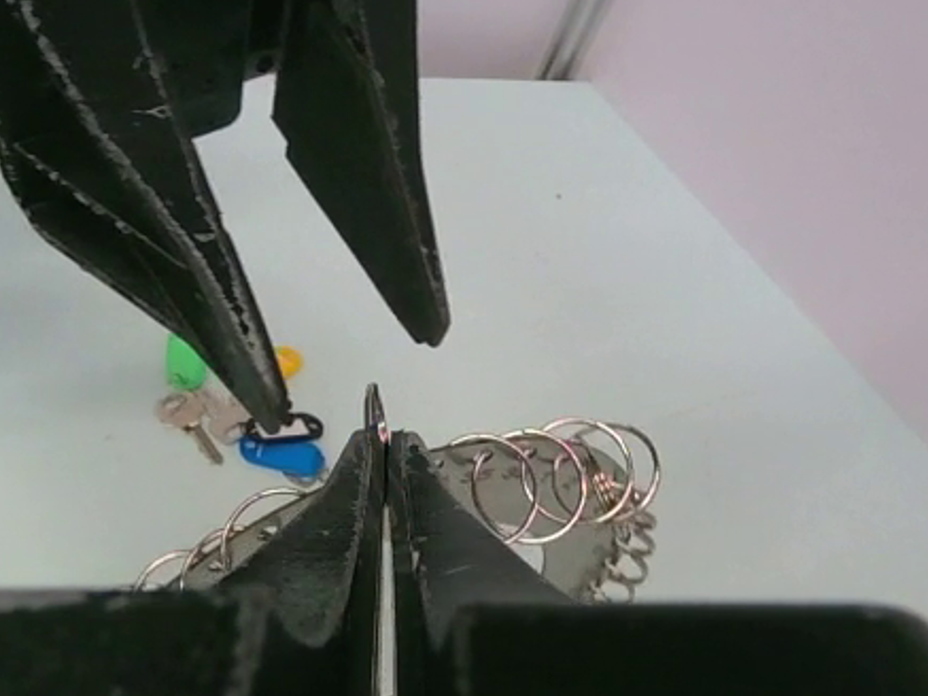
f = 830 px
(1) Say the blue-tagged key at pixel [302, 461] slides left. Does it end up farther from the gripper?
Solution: yes
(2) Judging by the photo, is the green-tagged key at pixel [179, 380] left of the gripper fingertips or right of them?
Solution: left
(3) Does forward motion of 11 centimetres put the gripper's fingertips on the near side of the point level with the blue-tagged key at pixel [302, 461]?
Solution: yes
